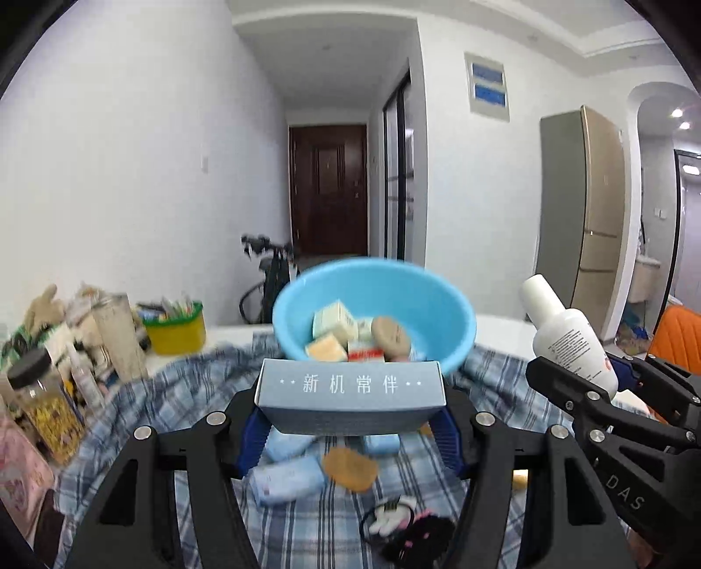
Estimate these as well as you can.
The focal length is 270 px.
Of the two, the spot at 365,127 and the spot at 489,111, the one nearest the camera is the spot at 489,111.
The distance separating the spot at 365,127 and the spot at 414,219 is roughly 2.76 meters.
The spot at 534,175 is at a depth of 1.47 meters.
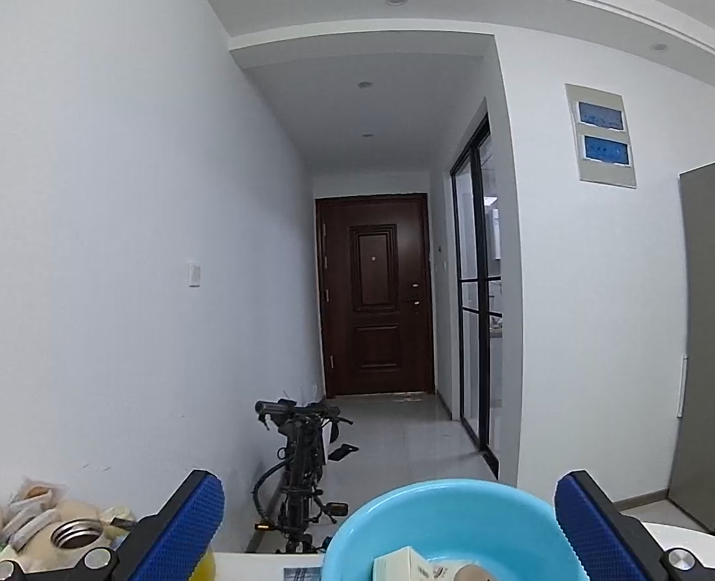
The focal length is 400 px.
Of the two, the spot at 373,299 and the spot at 453,54, the one nearest the camera is the spot at 453,54.
The distance separating the spot at 105,395 and the spot at 266,88 is roughly 2.07 meters.
The spot at 266,88 is at a depth of 2.23 meters.
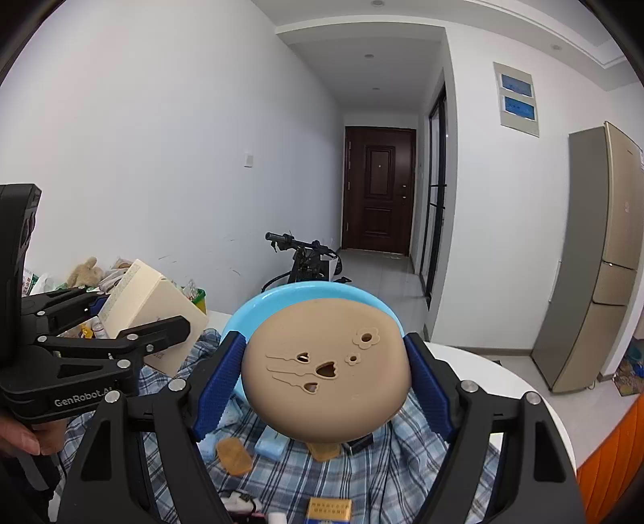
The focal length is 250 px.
Of the two, the spot at 268,371 and the spot at 386,262, the one nearest the camera is the spot at 268,371.
The distance separating the spot at 386,262 and the spot at 268,371 is roughly 3.86 meters.
The spot at 362,454 is at a depth of 0.29 meters.
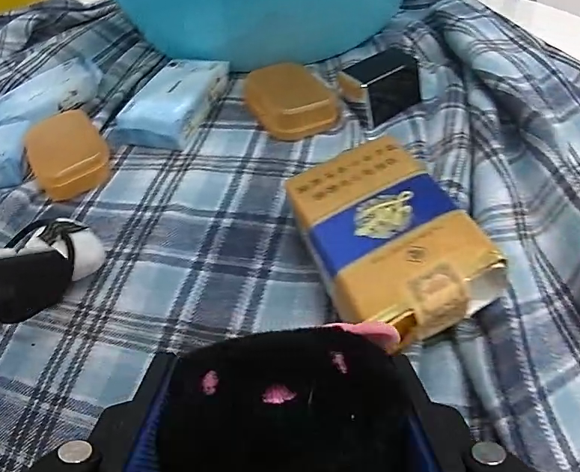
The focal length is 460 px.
Of the two, the spot at 549,455 and the spot at 167,254, the one nearest the camera is the spot at 549,455.
The distance separating the spot at 167,254 and the spot at 143,99 is roughly 0.11 meters.
The spot at 194,135 is at a depth of 0.26 meters.
